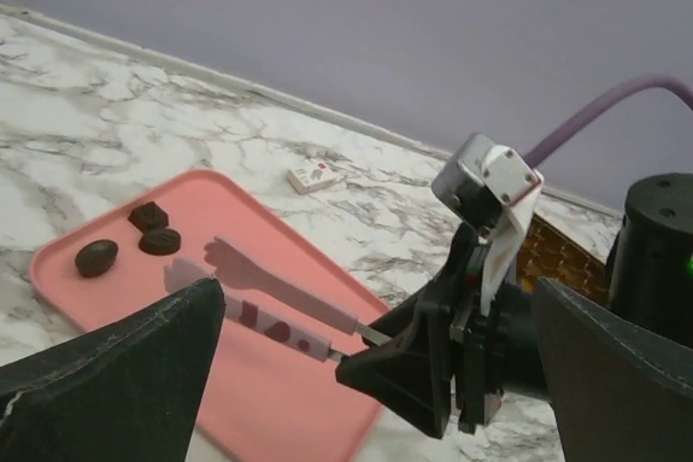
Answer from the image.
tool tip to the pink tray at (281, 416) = 33.3 centimeters
